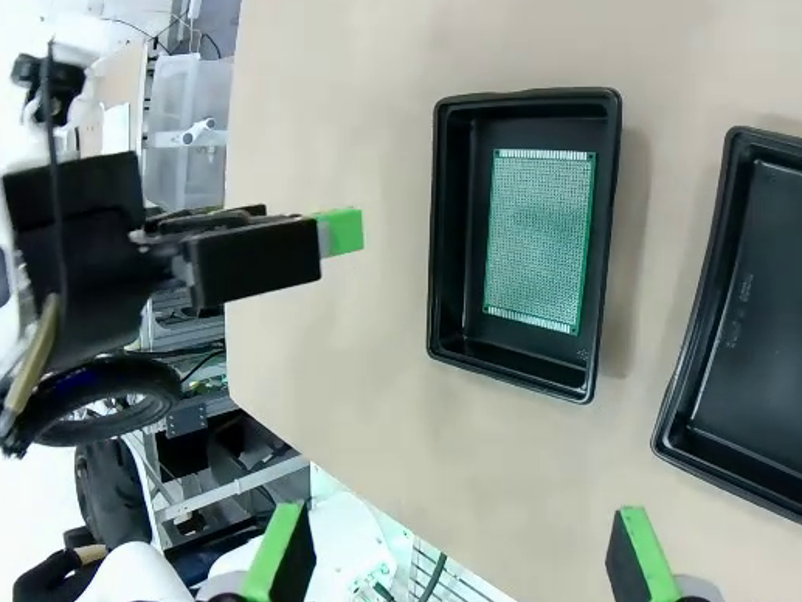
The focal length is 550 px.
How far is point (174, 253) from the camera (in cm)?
21.0
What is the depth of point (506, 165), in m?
0.369
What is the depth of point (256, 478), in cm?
200.5
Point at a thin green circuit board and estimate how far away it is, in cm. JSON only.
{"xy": [540, 186], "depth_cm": 35.5}
